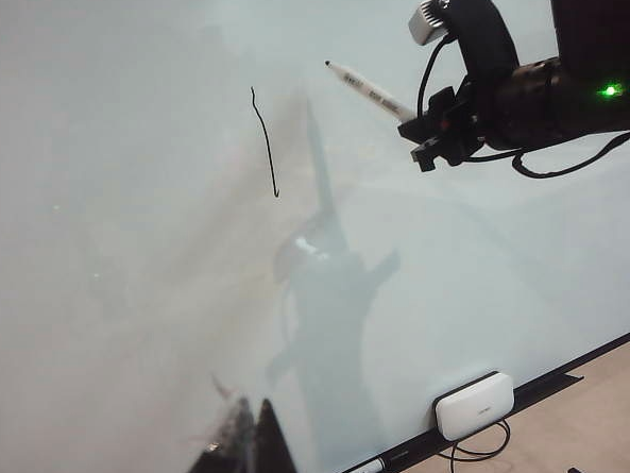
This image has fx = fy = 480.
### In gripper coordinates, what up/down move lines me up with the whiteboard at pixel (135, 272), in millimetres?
down 211 millimetres

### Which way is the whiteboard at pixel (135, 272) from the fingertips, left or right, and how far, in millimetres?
left 166 millimetres

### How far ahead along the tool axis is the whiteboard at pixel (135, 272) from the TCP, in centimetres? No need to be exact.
35 centimetres

